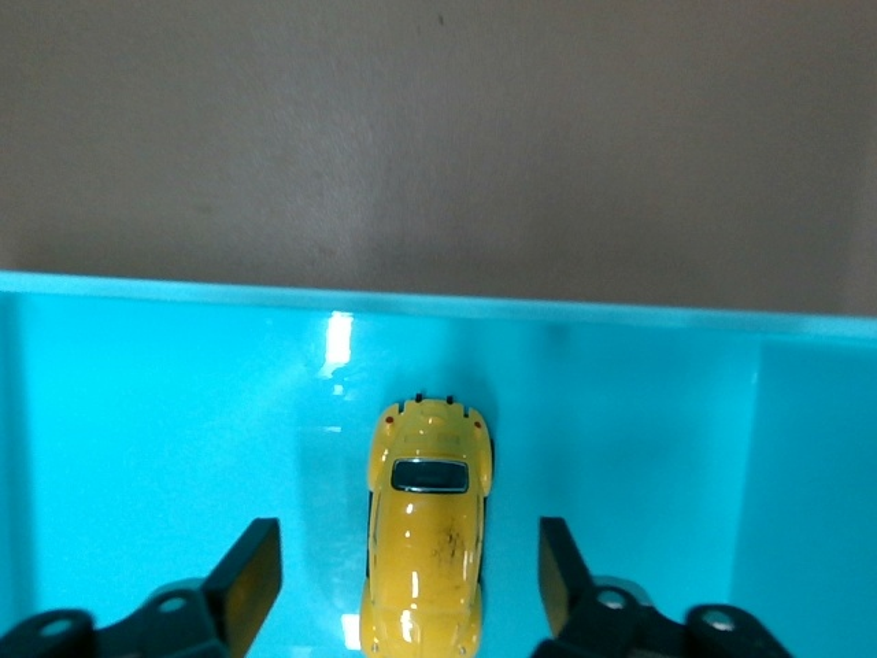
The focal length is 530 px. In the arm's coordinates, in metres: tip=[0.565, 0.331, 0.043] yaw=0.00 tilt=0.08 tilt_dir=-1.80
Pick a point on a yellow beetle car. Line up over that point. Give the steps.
Yellow beetle car: at (426, 542)
Going straight down, the gripper lands at: (409, 535)
Error right in the picture ≈ 0.006 m
Error up in the picture ≈ 0.000 m
Picture right, in the arm's axes = (cos(yaw), sin(yaw)) = (cos(0.00), sin(0.00)) = (1.000, 0.000)
Picture up, in the arm's axes = (-sin(yaw), cos(yaw)) = (0.000, 1.000)
Move = error right × picture right + error up × picture up = 0.006 × (1.000, 0.000) + 0.000 × (0.000, 1.000) = (0.006, 0.000) m
Goal = tip + move = (0.565, 0.331) + (0.006, 0.000) = (0.571, 0.331) m
Length of the move = √(0.006² + 0.000²) = 0.006 m
Lined up to begin with (within 0.02 m)? 0.006 < 0.02, so yes
